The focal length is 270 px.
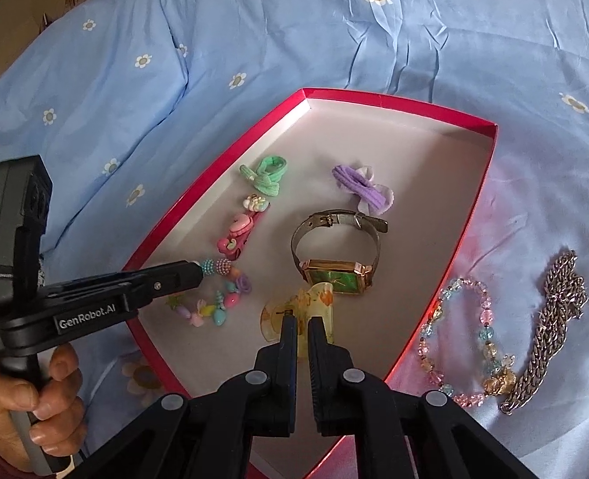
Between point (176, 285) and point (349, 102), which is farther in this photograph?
point (349, 102)

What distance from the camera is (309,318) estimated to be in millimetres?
126

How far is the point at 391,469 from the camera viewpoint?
0.038 meters

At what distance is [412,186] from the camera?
7.16 inches

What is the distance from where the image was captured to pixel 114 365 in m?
0.165

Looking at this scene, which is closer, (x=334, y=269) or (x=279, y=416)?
(x=279, y=416)

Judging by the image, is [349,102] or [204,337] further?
[349,102]

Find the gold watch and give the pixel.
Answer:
(337, 256)

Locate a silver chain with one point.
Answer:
[554,317]

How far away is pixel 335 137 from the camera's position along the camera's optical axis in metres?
0.244

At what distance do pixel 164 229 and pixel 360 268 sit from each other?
0.174 metres

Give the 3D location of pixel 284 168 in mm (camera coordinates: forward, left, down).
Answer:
(220, 8, -59)

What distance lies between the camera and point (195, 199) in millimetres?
236

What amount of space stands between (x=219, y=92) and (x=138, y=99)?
9.87 inches

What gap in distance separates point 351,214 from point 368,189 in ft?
0.067

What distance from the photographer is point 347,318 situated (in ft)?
0.478

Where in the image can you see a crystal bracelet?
[464,339]

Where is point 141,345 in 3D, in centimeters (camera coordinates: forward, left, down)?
(15.4, 10.5, 7.2)

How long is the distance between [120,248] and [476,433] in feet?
1.290

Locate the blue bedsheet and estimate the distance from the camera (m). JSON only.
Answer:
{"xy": [378, 40], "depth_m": 0.325}

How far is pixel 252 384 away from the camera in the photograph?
0.241 ft
